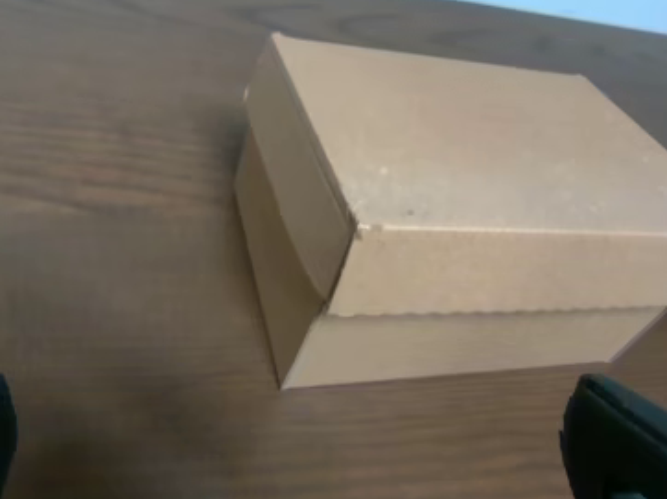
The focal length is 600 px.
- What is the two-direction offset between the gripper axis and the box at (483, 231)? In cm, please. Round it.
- Right 7 cm, down 3 cm.
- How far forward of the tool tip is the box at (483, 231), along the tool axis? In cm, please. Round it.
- About 11 cm.
